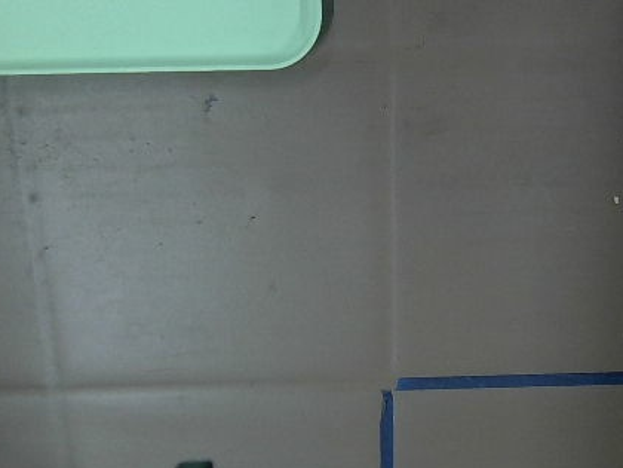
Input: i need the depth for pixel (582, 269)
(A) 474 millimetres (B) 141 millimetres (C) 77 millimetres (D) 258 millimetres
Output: (A)
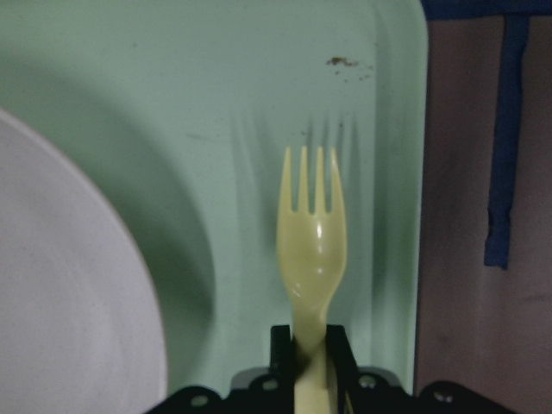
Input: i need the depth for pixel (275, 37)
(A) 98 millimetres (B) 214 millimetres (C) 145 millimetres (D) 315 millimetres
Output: (C)
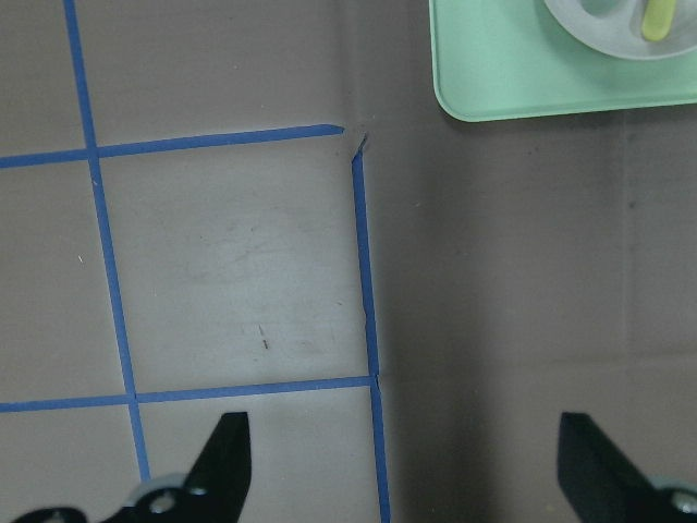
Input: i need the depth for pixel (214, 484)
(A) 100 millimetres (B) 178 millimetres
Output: (A)
